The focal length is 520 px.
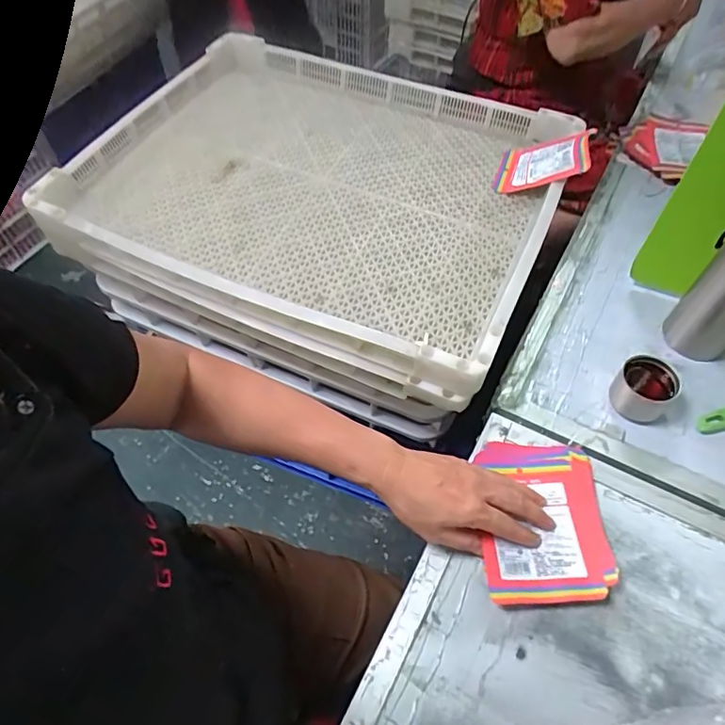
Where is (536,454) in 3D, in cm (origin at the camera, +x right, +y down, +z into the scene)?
(18.8, 9.9, 56.7)

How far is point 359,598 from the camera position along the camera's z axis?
60.2 centimetres

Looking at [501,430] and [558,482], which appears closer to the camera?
[558,482]

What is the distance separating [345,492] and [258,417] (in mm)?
762

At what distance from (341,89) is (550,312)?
20.93 inches

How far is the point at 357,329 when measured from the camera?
602mm

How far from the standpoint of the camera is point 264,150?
2.681 feet

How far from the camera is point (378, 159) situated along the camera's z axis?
807 millimetres

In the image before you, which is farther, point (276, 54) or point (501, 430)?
point (276, 54)

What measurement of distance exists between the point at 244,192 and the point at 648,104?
66.1 cm

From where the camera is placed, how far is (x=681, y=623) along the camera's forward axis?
0.48m

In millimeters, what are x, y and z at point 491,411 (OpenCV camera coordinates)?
(150, 58, 611)

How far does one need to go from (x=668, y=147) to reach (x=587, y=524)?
2.073 ft

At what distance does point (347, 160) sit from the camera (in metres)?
0.80

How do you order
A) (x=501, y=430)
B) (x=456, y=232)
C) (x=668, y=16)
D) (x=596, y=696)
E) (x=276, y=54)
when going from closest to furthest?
(x=596, y=696), (x=501, y=430), (x=456, y=232), (x=668, y=16), (x=276, y=54)

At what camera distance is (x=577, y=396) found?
62.2 centimetres

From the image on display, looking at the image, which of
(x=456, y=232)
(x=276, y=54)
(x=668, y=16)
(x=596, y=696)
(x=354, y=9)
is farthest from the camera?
(x=354, y=9)

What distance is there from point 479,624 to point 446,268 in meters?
0.42

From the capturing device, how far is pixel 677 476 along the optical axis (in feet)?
1.84

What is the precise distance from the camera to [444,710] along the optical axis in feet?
1.47

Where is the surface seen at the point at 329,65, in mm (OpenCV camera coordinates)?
(-56, -499, 881)

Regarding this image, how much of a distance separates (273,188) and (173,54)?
0.98 m

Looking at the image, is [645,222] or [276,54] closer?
[645,222]
